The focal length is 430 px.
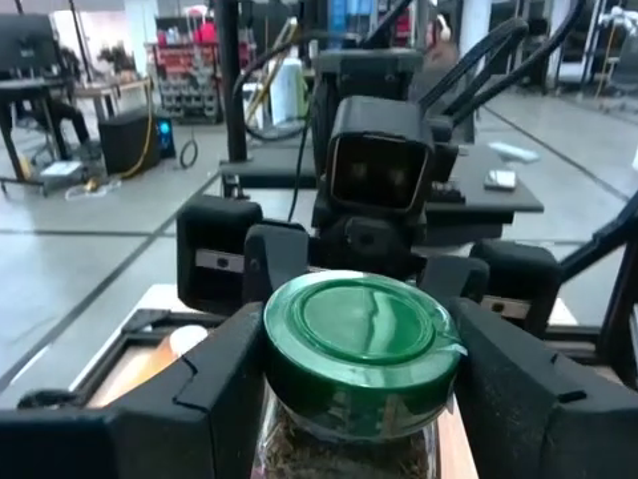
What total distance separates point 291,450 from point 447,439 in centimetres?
48.1

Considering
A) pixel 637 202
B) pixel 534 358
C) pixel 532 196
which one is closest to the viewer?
pixel 534 358

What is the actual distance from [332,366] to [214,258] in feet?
0.486

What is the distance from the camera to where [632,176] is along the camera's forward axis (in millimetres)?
4008

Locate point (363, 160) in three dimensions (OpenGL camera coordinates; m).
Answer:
(0.021, 0.037, -0.204)

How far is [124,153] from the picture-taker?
173.39 inches

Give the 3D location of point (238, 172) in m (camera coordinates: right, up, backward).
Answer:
(-0.203, 0.169, -1.086)

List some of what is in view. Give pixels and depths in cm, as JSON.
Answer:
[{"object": "green lid", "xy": [364, 326], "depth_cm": 9.5}]

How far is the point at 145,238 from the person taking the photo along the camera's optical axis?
3202 millimetres

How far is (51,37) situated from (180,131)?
1998 mm

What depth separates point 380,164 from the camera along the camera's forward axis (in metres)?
0.204

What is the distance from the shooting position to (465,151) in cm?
141.9

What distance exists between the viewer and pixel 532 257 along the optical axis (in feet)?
0.664

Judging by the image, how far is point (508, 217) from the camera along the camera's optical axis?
1026 millimetres

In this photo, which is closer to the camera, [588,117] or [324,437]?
[324,437]

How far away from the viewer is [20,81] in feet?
12.292

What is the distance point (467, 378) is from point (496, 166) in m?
1.298

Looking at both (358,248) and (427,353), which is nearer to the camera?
(427,353)
